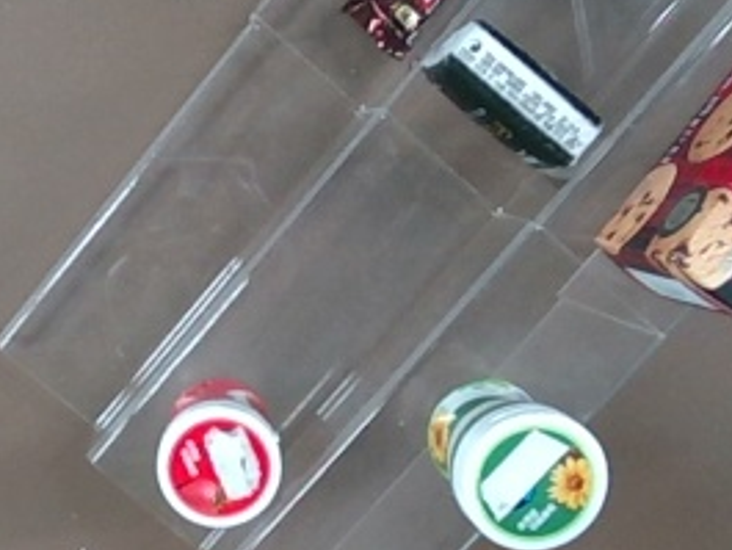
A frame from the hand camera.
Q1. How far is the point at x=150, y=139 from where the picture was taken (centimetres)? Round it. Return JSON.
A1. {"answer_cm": 59}

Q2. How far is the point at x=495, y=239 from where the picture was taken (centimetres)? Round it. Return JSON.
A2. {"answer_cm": 61}

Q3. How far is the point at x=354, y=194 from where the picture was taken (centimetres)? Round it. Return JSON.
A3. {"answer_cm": 61}

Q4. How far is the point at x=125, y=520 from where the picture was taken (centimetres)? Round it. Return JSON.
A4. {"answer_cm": 61}

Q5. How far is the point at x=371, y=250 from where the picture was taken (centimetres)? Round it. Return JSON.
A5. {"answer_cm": 61}

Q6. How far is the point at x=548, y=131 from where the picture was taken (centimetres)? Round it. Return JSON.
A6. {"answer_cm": 47}

